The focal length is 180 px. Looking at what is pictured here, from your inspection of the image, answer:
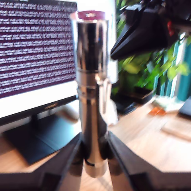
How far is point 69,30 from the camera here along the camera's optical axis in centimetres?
46.4

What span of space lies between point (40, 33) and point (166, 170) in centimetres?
42.7

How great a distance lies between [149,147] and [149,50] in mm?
307

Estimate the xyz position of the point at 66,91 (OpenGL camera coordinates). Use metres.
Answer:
(-0.079, 0.010, -0.488)

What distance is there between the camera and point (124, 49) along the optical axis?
0.277 metres

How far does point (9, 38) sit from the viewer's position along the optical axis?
365 mm

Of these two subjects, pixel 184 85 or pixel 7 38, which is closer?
pixel 7 38

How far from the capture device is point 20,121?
57.7 centimetres

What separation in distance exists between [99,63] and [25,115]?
384 mm

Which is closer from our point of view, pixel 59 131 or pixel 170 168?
pixel 170 168

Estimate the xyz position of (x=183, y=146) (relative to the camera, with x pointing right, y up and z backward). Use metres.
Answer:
(0.242, -0.140, -0.503)

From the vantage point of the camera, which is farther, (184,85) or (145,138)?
(184,85)

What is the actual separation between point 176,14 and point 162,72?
555mm

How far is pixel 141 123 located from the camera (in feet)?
2.020

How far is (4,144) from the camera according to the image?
49.7 cm

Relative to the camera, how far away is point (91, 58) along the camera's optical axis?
0.257 ft

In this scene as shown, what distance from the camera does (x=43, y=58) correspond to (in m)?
0.425
